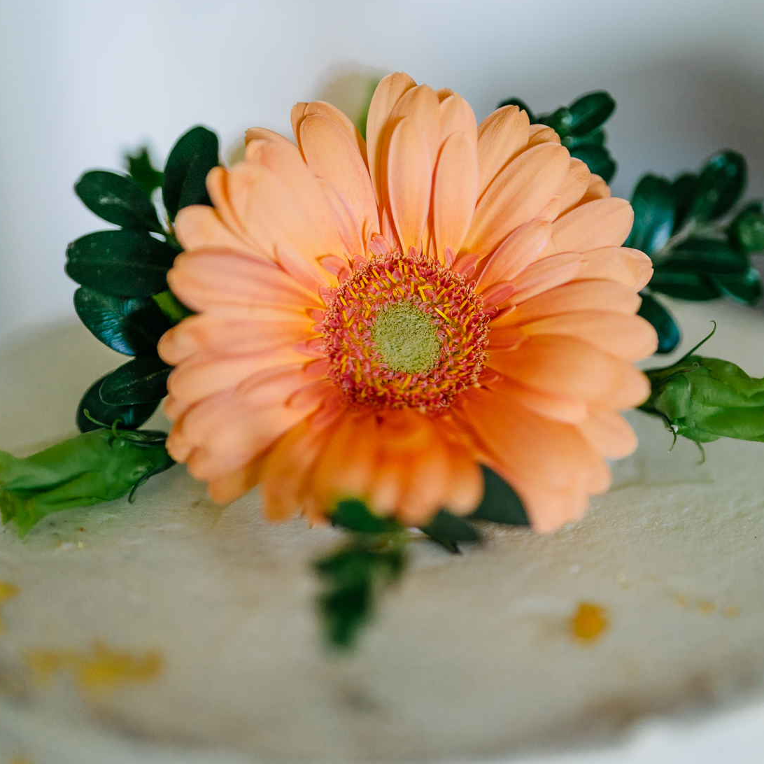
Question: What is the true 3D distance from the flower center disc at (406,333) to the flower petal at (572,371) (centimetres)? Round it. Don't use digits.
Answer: Four centimetres.

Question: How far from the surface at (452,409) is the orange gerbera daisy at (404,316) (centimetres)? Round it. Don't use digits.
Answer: Two centimetres.

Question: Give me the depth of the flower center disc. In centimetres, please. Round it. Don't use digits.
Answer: Twenty-six centimetres.

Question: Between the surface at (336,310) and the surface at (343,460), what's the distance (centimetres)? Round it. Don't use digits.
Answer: Four centimetres.

